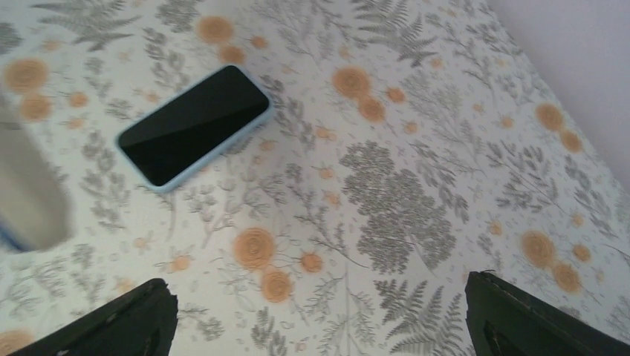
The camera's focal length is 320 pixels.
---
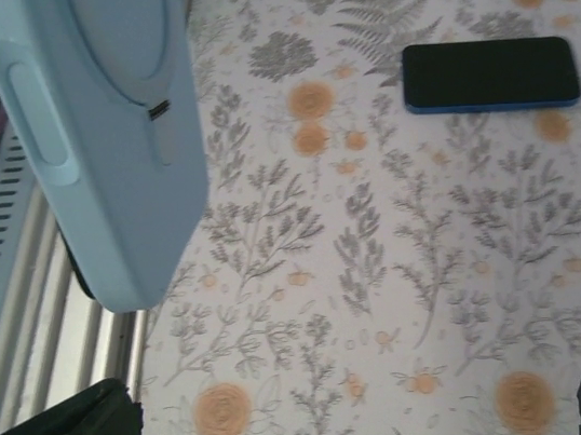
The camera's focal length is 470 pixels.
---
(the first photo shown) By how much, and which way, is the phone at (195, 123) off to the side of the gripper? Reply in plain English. Lining my fingers up with the phone at (195, 123) takes a sideways move of 13.0 centimeters to the left.
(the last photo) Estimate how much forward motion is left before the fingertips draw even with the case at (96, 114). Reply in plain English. Projected onto the approach axis, the distance from the fingertips to the case at (96, 114) comes to 2.3 centimeters.
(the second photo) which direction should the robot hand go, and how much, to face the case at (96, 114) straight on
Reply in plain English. Aiming the tool tip at the case at (96, 114) without moving forward requires 5.5 centimeters to the left and 5.4 centimeters up.
